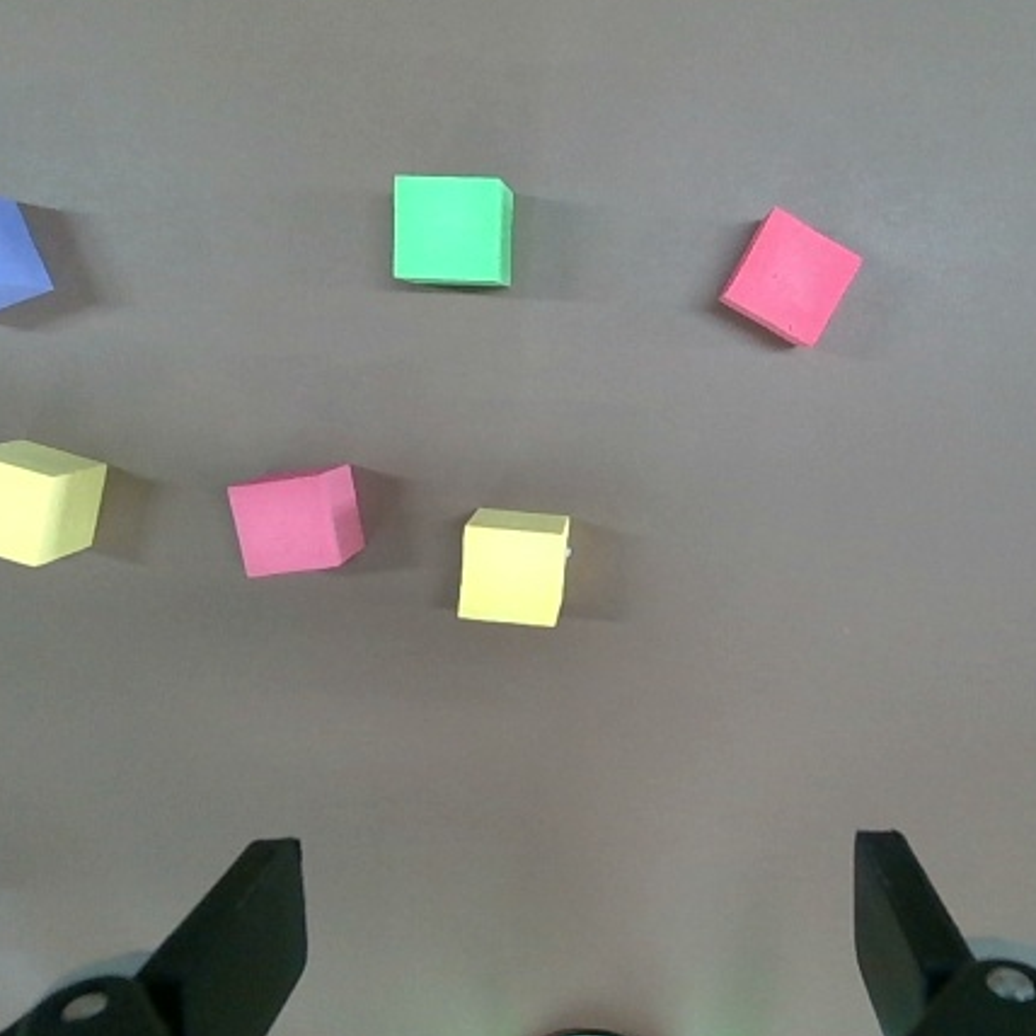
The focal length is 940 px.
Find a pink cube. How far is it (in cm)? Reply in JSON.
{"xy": [795, 274], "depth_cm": 55.4}
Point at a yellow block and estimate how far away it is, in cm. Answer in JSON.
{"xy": [25, 499], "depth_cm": 57.7}
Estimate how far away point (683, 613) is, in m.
0.649
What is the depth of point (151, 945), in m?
0.707
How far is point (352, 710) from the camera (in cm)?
66.8
